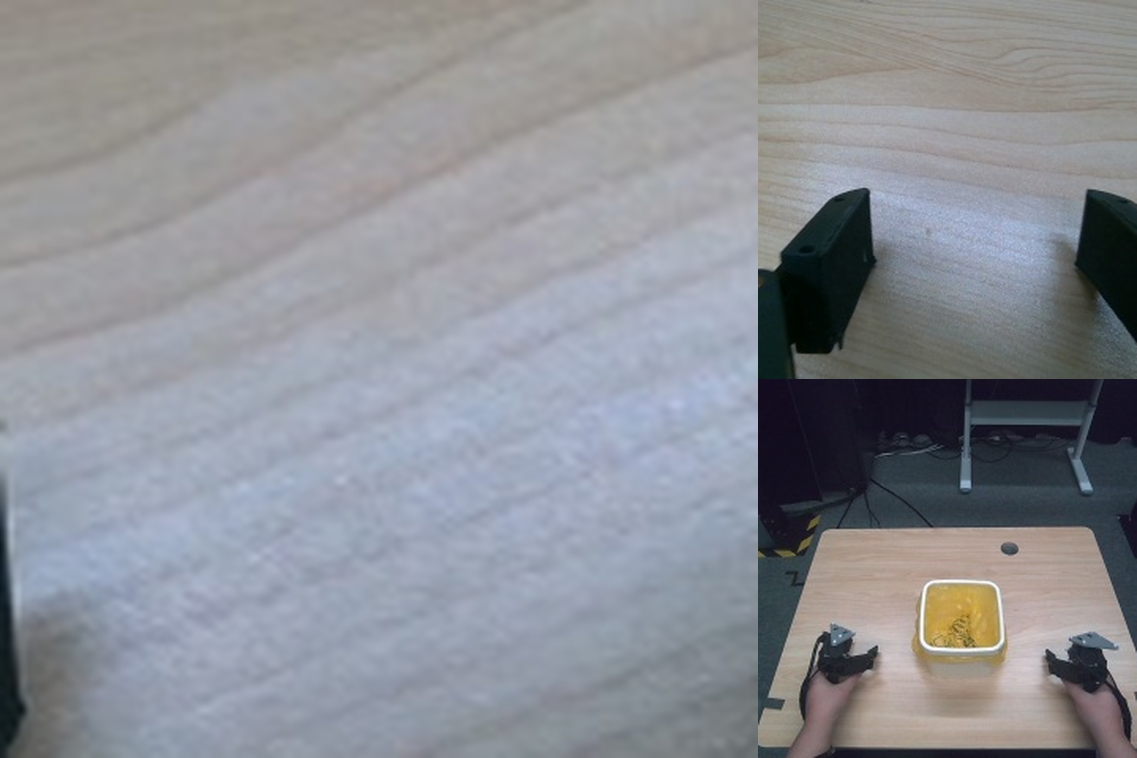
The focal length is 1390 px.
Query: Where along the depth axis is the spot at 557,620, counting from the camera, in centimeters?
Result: 10.8
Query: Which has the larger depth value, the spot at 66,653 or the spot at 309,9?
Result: spot at 309,9
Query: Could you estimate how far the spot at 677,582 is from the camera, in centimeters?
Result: 11.0
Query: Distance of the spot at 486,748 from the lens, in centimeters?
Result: 10.2
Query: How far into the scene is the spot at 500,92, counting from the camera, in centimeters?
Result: 13.7
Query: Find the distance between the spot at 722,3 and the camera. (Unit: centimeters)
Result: 14.5
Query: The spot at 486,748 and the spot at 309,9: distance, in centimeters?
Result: 7.7
